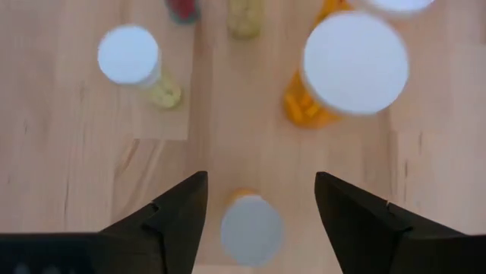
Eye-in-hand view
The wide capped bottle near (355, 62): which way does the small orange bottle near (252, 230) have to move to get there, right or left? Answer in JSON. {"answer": "right"}
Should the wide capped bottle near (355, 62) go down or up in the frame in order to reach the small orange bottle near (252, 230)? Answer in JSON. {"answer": "down"}
